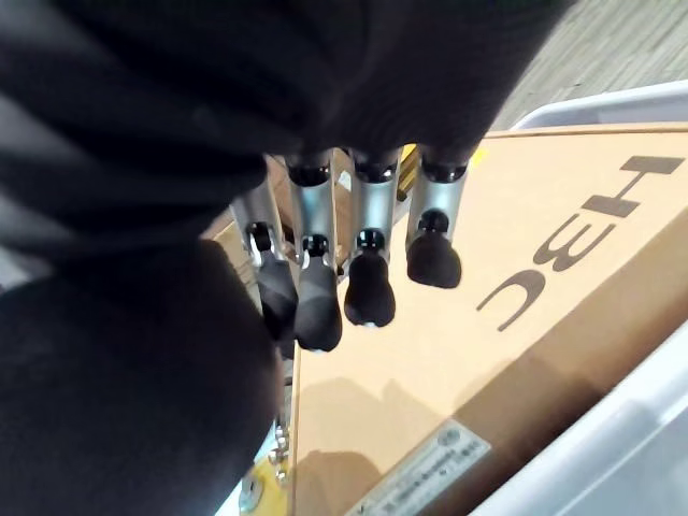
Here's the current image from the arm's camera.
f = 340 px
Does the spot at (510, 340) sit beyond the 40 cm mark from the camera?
no
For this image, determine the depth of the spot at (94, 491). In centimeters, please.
Approximately 8.8 cm.
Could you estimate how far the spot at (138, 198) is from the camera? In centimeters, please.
It's about 6.3 cm away.
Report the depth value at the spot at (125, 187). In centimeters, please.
It's about 6.1 cm away.
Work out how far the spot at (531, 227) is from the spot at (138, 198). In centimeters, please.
Around 30.4 cm, point to point.
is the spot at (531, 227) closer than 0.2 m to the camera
no
